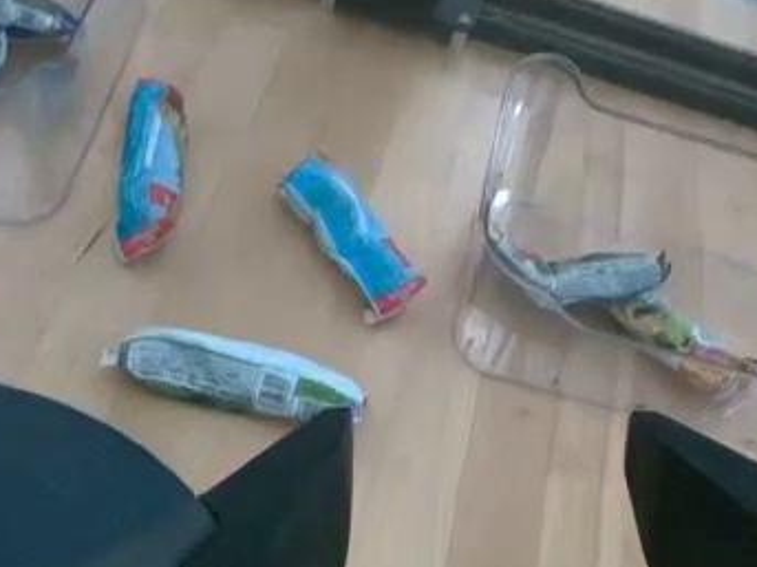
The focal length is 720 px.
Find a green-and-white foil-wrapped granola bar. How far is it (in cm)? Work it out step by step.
Position in the image: (226, 373)
Edges: (108, 348), (363, 402)
Span in pixels = sqrt((363 - 108)**2 + (402 - 348)**2) = 261 px
Real span ~ 13.2 cm
Depth = focal length * real span / span in pixels = 720 * 13.2 / 261 = 36.4 cm
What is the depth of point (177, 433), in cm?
36.6
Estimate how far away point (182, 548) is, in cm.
6.7
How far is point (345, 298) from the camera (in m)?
0.430
